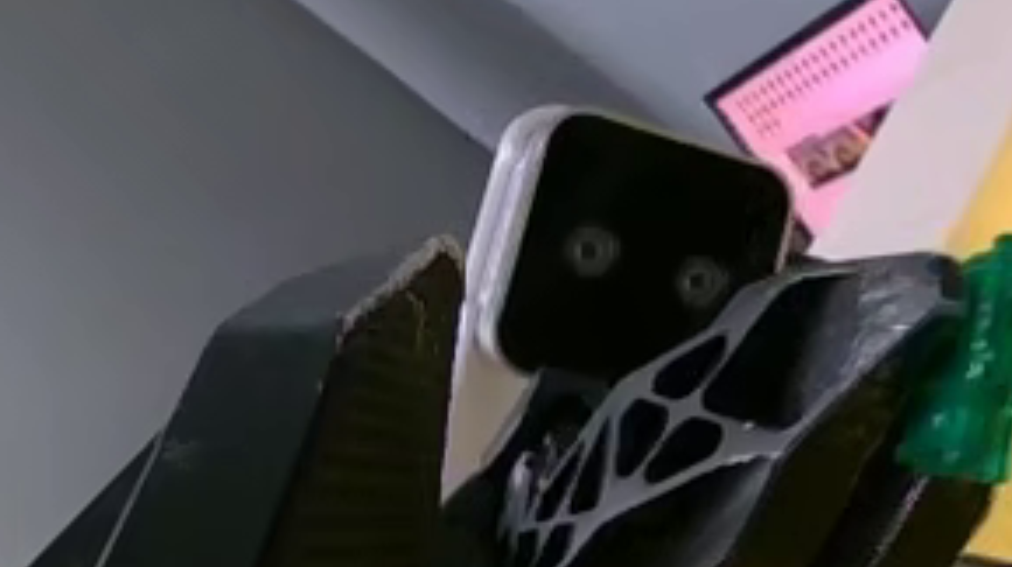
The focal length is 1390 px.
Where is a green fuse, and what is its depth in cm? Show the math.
Position in the image: (975, 365)
Opposite edges: (950, 477), (1004, 235)
Size in pixels = √((1004 - 950)² + (477 - 235)²) = 248 px
True size ≈ 1.9 cm
Depth = focal length × true size / size in pixels = 1390 × 1.9 / 248 = 10.6 cm
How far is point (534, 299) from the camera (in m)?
0.204
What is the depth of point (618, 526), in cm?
14.1
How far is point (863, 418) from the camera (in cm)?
11.0
